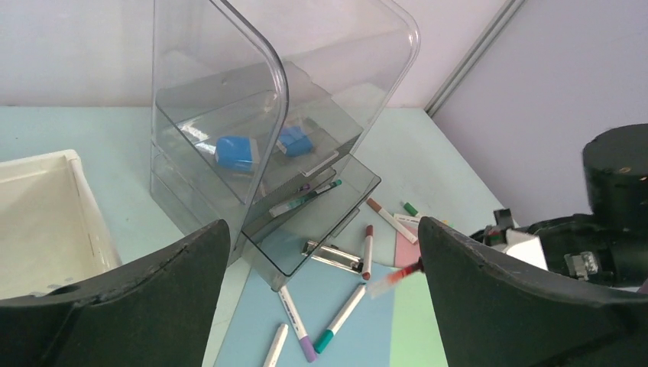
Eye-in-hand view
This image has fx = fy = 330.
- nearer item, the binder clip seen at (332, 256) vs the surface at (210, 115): the surface at (210, 115)
